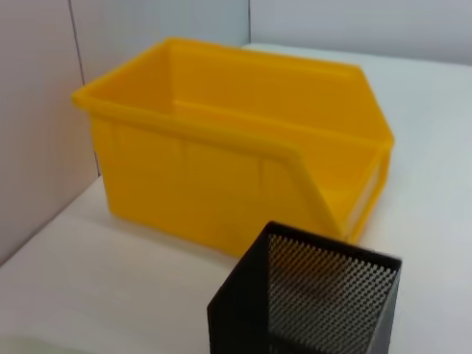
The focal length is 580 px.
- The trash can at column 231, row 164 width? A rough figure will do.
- Approximately 17 cm.
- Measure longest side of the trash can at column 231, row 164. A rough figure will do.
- Approximately 24 cm.
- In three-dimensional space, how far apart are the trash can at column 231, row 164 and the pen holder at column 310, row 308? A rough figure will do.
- Approximately 12 cm.
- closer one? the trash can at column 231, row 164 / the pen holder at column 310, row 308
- The pen holder.
